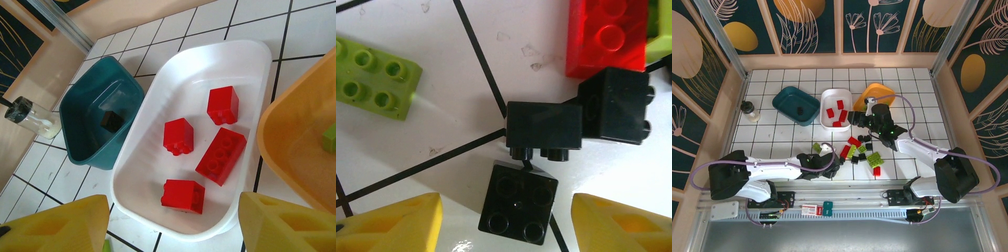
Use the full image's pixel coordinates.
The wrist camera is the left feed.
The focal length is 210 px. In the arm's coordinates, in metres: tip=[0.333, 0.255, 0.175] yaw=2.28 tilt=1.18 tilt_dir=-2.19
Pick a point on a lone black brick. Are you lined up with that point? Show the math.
Lone black brick: at (112, 121)
Going straight down, the gripper lands at: (253, 247)
Gap right in the image ≈ -0.197 m
Gap up in the image ≈ 0.219 m
Image right, in the arm's axes = (cos(yaw), sin(yaw)) = (cos(2.28), sin(2.28)) = (-0.651, 0.759)
Image up, in the arm's axes = (-sin(yaw), cos(yaw)) = (-0.759, -0.651)
Move = gap right × image right + gap up × image up = -0.197 × (-0.651, 0.759) + 0.219 × (-0.759, -0.651) = (-0.038, -0.292) m
New position = tip + move = (0.333, 0.255) + (-0.038, -0.292) = (0.295, -0.037) m
Length of the move = √((-0.038)² + (-0.292)²) = 0.294 m
Lined up (within 0.02 m)? 0.294 ≥ 0.02, so no
